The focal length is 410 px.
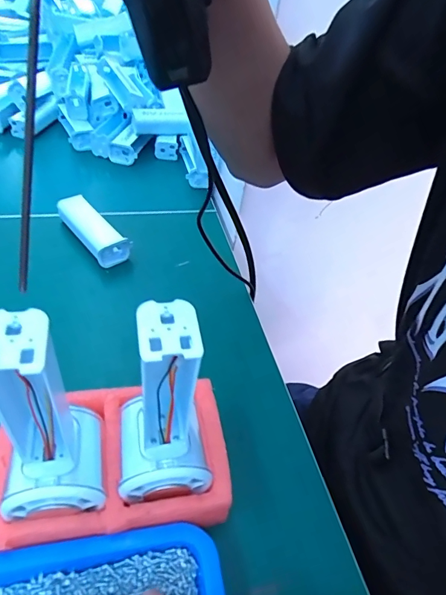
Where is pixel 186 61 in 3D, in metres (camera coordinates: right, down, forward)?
(-0.017, -0.109, 0.199)

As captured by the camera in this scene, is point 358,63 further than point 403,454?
No

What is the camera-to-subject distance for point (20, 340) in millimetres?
156

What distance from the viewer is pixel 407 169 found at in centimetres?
30.1

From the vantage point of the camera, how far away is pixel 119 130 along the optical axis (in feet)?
2.039

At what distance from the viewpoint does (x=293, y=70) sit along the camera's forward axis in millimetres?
273

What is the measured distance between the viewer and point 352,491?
13.44 inches

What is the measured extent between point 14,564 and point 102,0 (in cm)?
101.2

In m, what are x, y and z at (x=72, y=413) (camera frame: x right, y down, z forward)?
(-0.094, 0.073, 0.243)

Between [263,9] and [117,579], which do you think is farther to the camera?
[263,9]

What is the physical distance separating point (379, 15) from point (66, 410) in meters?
0.284

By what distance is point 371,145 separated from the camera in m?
0.286

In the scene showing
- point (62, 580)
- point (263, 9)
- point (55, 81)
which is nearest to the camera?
point (62, 580)

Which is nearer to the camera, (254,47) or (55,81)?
(254,47)

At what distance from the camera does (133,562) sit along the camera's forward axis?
0.228 metres

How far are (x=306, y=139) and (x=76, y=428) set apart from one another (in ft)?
0.783

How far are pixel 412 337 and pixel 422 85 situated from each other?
0.532 feet

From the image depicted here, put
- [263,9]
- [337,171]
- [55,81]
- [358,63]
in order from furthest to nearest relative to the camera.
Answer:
[55,81], [337,171], [263,9], [358,63]

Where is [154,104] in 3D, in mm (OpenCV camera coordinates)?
(-103, -282, 624)

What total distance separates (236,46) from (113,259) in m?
0.238

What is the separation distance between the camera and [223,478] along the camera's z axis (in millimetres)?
248

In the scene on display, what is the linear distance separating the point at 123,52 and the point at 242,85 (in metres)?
0.547

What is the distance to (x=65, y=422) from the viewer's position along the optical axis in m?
0.235
